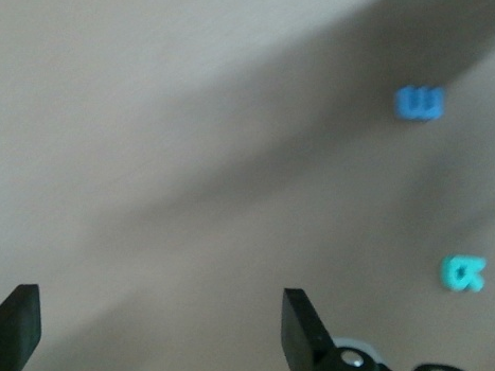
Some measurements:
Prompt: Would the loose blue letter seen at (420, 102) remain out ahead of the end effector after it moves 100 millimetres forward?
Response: Yes.

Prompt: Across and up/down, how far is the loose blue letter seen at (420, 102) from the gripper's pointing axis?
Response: Right 7.5 inches, up 3.5 inches.

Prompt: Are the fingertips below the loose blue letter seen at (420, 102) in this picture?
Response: Yes.

